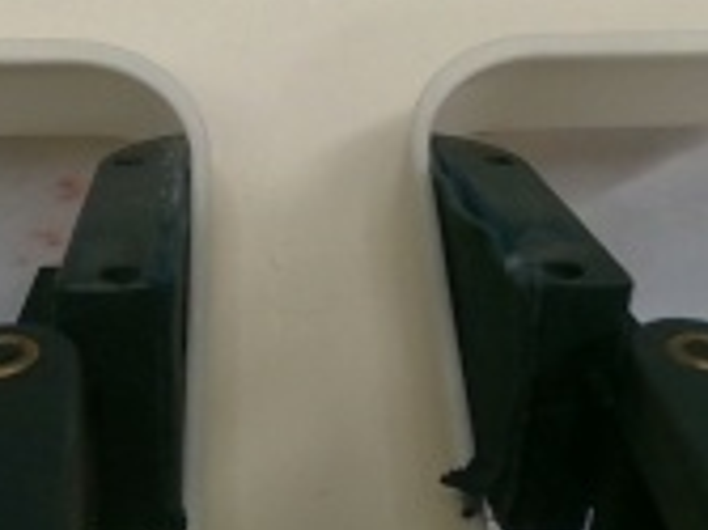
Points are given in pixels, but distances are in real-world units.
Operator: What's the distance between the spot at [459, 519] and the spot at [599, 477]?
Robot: About 1.7cm.
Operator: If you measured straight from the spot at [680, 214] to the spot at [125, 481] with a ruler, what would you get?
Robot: About 10.7cm.
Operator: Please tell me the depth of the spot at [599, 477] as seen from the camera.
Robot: About 7.6cm.
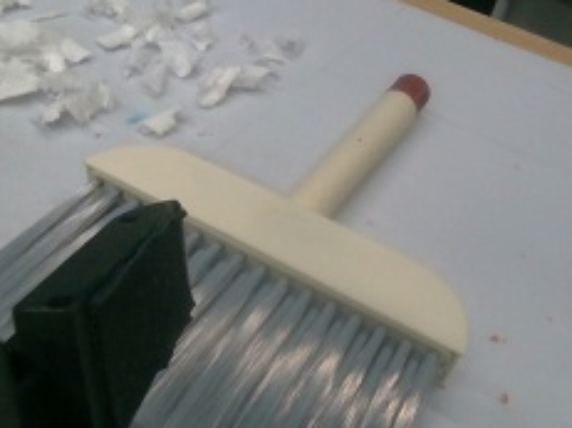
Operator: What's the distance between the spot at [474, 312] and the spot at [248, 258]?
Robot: About 9.5cm.
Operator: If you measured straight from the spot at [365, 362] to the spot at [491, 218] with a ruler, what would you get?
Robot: About 12.2cm.
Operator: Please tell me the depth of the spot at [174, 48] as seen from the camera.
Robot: About 33.4cm.
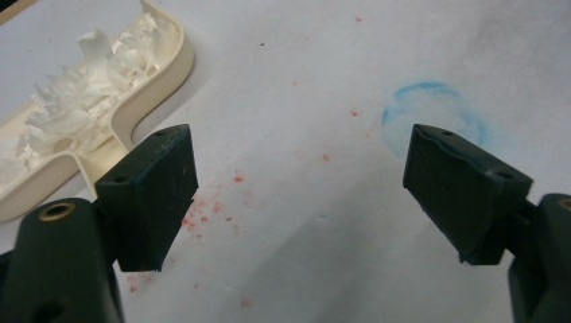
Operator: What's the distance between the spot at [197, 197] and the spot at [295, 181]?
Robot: About 5.3cm.
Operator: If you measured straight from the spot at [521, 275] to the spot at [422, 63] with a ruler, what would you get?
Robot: About 12.4cm.
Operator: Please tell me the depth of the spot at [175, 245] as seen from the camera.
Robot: About 14.3cm.
